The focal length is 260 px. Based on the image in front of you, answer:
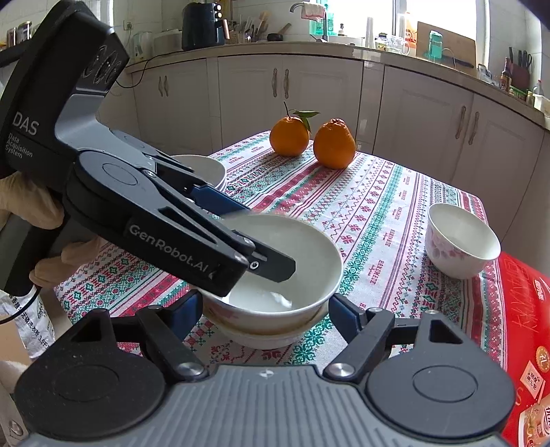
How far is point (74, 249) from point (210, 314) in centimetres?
9.0

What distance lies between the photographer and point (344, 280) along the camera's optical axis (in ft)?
0.833

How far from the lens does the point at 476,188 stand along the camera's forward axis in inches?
31.75

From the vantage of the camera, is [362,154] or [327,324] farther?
[362,154]

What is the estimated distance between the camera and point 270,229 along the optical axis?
0.652 feet

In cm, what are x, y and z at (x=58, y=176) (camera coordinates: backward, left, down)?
(-7.4, 8.2, -2.4)

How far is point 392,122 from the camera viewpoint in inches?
34.82

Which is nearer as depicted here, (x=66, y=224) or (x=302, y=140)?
(x=66, y=224)

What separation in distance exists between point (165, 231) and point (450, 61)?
1.498m

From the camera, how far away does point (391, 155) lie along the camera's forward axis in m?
0.966

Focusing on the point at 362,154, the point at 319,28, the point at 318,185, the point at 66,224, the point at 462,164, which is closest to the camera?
the point at 66,224

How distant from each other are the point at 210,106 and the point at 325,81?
0.679m

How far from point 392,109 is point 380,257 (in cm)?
86.9

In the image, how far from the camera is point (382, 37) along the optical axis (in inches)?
37.24

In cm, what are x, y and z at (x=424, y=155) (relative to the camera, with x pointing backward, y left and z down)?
(-88.1, -65.8, -33.5)

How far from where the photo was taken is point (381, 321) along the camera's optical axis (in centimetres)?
8.5

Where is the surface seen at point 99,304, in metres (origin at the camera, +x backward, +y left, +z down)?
(-0.215, 0.170, 0.069)

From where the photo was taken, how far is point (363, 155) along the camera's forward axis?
0.518 metres

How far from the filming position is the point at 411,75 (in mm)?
722

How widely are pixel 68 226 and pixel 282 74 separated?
1.160 meters

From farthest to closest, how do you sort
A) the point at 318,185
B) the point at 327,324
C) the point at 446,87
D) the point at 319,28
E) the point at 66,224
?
the point at 319,28
the point at 446,87
the point at 318,185
the point at 327,324
the point at 66,224

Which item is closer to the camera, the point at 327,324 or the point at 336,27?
the point at 327,324

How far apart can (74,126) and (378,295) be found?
276 millimetres
